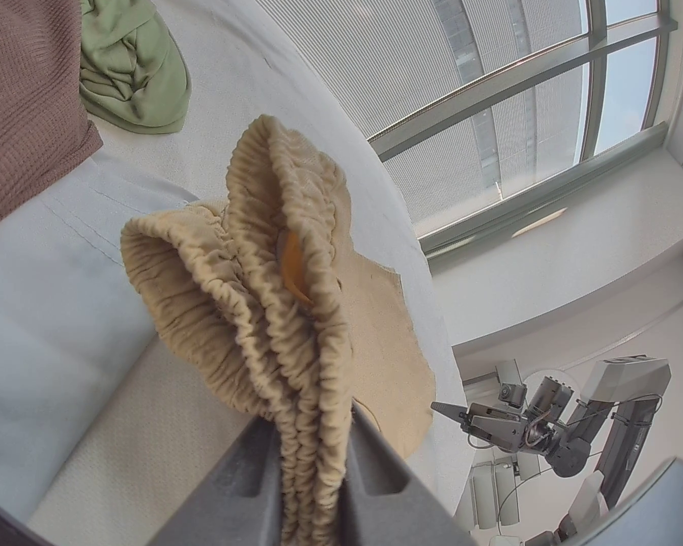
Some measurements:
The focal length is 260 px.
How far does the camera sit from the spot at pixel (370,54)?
989 mm.
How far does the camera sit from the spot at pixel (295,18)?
780 mm.
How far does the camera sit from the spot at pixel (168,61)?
122 mm.
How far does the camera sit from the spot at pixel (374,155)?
1188 mm.
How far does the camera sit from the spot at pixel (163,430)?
94 mm.
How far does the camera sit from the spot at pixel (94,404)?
70 mm.
